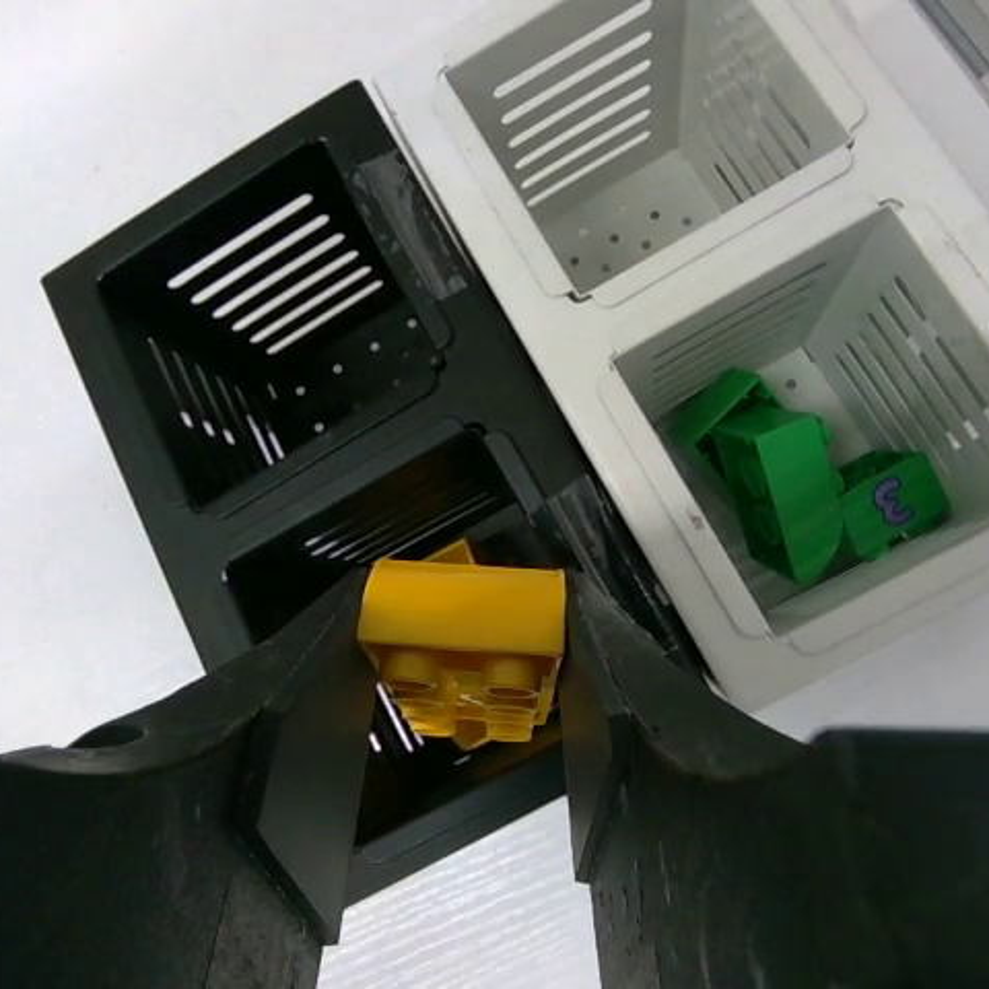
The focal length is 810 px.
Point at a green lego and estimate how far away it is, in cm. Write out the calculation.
Pixel: (783, 485)
Endpoints: (739, 509), (840, 479)
Apparent size = √((840 - 739)² + (509 - 479)²) = 105 px
Actual size ≈ 3.1 cm
Distance from the camera = focal length · actual size / apparent size = 810 · 3.1 / 105 = 23.9 cm
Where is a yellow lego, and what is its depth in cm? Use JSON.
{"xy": [460, 637], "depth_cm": 12.8}
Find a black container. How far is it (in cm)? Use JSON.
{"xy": [322, 402], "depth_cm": 31.9}
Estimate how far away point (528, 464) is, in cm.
19.2
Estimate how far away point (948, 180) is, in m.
0.18
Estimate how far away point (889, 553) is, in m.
0.23
